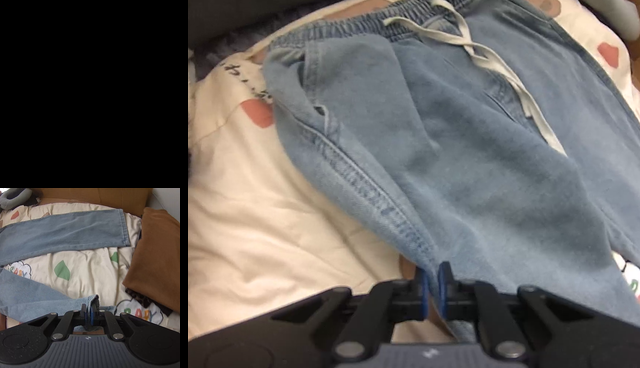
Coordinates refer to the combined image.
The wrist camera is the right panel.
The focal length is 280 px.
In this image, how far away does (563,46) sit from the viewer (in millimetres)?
360

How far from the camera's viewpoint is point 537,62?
1.081 feet

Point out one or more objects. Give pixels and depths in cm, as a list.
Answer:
- waistband [374,23]: 27.8 cm

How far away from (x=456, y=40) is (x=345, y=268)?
0.279 m

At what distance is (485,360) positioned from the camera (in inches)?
2.16

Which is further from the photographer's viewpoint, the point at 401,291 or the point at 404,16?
the point at 404,16

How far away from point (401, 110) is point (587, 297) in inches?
10.24

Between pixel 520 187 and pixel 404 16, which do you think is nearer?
pixel 520 187

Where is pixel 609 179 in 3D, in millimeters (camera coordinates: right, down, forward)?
(259, -10, 298)

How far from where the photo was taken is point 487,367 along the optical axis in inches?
2.06

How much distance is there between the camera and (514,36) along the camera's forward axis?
1.125ft

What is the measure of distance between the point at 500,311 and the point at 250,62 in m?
0.335

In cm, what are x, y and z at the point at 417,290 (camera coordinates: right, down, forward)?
(0.1, 4.3, 10.6)

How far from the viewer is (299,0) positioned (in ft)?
0.957

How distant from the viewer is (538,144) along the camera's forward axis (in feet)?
0.783

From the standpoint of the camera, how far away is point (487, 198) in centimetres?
23.7

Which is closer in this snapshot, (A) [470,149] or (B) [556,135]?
(A) [470,149]

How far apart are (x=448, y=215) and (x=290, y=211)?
0.424 feet
